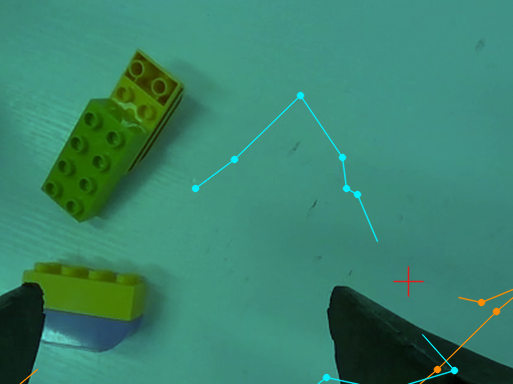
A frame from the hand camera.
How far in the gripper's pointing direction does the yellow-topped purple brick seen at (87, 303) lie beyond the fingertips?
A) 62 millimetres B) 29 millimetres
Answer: A
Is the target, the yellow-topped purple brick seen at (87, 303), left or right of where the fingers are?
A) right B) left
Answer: B
